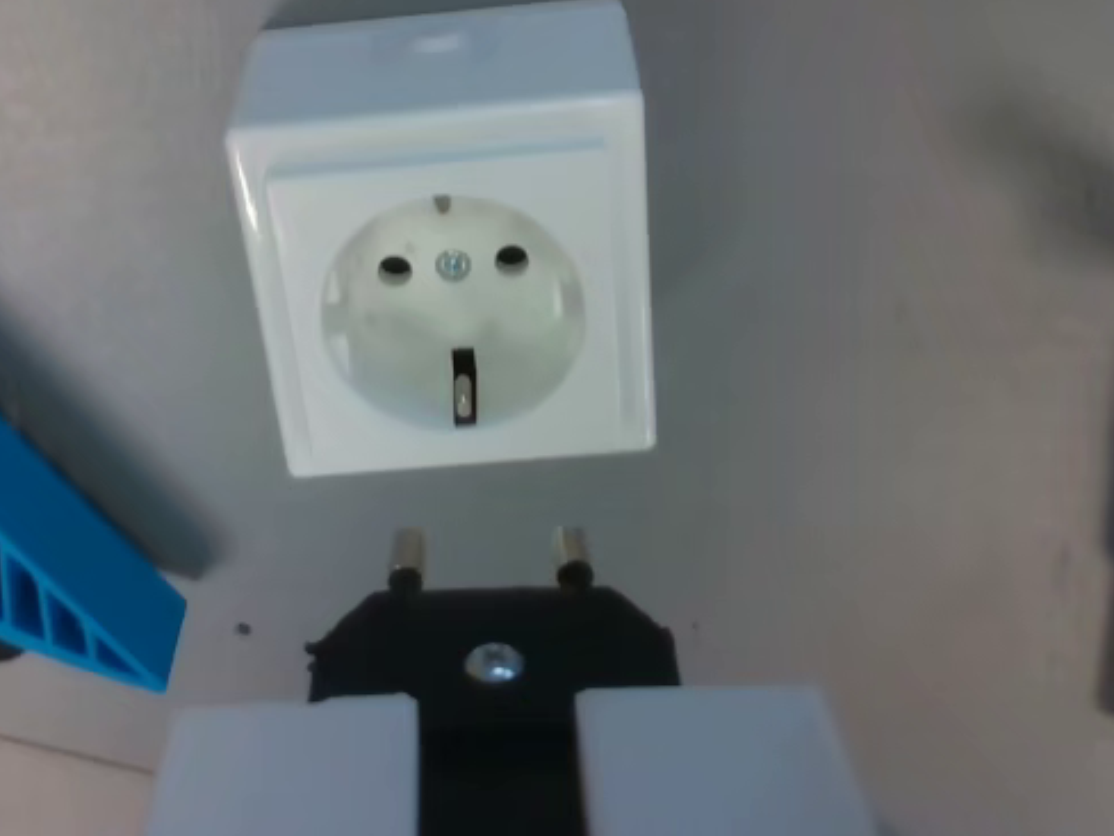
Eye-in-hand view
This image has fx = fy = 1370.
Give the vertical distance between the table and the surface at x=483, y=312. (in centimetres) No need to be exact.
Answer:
It's 3 cm up.
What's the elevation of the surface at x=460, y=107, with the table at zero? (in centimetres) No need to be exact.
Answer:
It's 5 cm up.
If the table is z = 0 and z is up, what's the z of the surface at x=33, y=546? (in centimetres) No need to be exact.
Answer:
It's 3 cm up.
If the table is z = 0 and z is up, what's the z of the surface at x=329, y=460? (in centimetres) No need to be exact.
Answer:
Its height is 5 cm.
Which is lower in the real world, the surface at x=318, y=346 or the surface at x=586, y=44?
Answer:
It's the surface at x=586, y=44.
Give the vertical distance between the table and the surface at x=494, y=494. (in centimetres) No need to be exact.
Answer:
Its height is 0 cm.
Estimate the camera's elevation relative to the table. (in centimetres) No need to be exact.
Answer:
The camera is at 23 cm.
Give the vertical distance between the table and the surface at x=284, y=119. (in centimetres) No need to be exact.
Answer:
Its height is 5 cm.
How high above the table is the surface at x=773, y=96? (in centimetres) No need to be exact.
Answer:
Its height is 0 cm.
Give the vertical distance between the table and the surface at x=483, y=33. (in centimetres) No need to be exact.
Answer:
Its height is 2 cm.
